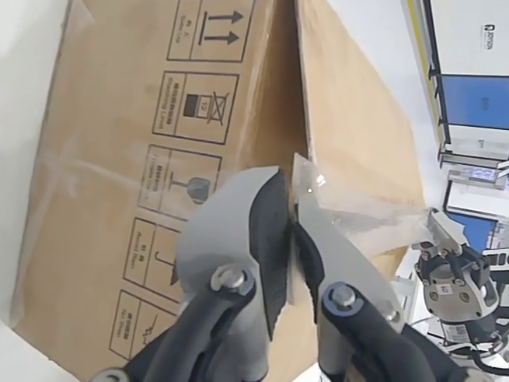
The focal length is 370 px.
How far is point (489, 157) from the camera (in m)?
5.71
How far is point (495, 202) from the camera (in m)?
5.59
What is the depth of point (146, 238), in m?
0.19
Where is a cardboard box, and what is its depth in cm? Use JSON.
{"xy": [190, 75], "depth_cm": 18.2}
